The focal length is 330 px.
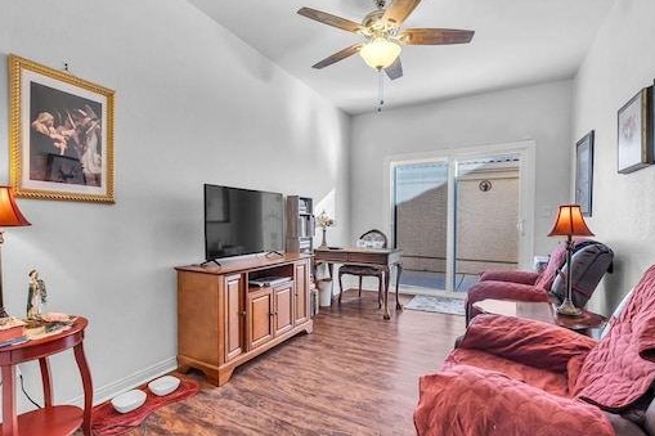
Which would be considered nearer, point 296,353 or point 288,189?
point 296,353

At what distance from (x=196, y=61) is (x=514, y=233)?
4497 millimetres

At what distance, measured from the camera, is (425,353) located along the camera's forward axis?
279 cm

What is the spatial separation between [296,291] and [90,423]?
5.55 ft

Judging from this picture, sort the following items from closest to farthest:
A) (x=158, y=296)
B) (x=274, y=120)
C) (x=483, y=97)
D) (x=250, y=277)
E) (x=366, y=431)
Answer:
(x=366, y=431) < (x=158, y=296) < (x=250, y=277) < (x=274, y=120) < (x=483, y=97)

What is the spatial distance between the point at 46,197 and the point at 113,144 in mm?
506

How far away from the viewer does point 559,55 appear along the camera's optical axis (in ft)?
10.9

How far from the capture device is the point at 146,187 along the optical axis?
2.32 m

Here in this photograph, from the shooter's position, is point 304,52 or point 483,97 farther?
point 483,97

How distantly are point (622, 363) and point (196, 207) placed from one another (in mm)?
2651

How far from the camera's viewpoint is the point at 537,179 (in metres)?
4.11

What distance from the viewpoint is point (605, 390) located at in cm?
98

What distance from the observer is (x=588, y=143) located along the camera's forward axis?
10.2 feet

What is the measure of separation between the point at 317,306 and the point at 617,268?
2.83 meters

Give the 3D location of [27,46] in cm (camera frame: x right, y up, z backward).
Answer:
(-157, 89, -174)

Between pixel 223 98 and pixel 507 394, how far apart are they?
9.60 ft

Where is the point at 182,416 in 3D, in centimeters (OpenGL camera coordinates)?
(-84, -115, -193)

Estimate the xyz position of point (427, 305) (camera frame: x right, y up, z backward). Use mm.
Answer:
(1305, -1134, -4276)

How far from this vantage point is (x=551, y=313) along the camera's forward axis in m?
1.93

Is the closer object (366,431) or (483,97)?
(366,431)

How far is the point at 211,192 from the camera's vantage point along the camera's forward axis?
248cm

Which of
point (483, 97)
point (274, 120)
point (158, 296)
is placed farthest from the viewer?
point (483, 97)

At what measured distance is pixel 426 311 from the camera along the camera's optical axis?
4007mm
